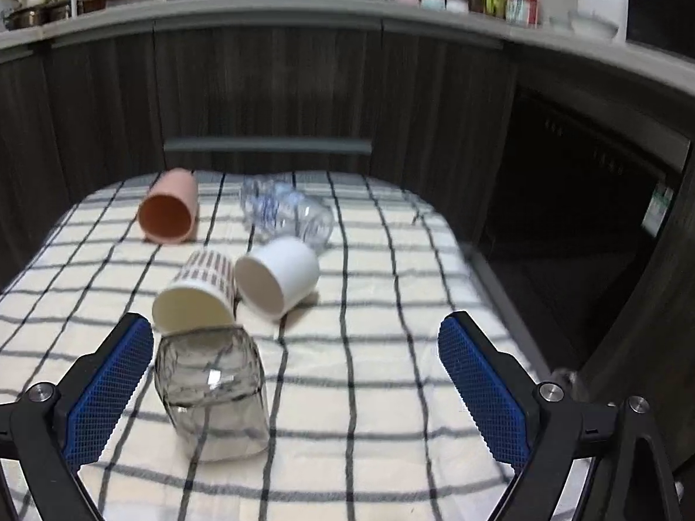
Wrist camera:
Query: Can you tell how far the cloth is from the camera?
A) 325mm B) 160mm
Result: A)
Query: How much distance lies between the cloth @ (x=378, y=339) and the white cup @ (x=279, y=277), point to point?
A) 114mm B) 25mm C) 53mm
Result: A)
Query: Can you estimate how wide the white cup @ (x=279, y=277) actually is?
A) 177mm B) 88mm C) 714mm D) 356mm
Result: B)
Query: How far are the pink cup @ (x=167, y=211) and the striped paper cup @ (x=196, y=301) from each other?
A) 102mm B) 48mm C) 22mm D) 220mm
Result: D)
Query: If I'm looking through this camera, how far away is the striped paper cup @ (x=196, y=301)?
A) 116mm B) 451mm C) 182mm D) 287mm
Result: D)
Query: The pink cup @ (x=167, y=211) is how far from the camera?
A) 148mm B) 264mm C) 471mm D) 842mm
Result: C)
